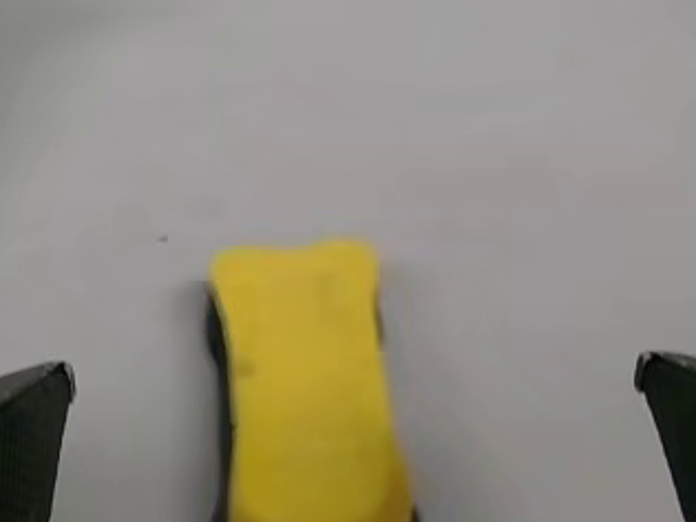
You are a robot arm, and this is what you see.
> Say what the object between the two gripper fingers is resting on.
The object is resting on a plain, light grey or white surface.
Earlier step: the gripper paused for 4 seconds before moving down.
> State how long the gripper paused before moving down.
4 seconds
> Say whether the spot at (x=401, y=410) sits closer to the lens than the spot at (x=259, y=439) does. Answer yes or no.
No.
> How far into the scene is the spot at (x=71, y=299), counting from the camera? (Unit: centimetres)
19.2
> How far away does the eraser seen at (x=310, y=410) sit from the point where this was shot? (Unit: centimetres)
15.7
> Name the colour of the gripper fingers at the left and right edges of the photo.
Black or dark grey
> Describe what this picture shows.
A blurry close-up shows a yellow block-like object with dark sides, possibly an eraser, on a pale surface between two dark gripper fingers.
